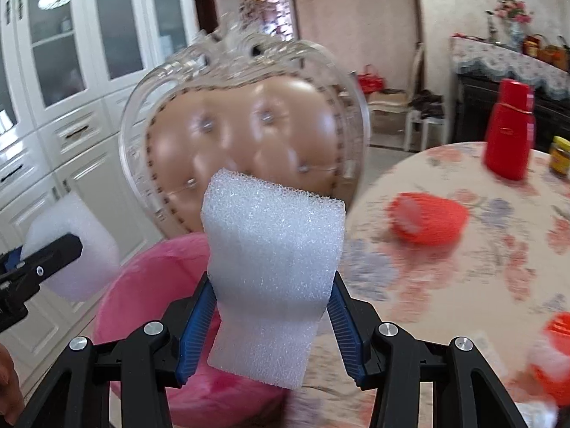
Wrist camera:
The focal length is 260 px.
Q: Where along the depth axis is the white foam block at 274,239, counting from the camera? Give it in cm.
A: 8.6 centimetres
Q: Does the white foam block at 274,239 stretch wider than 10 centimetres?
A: No
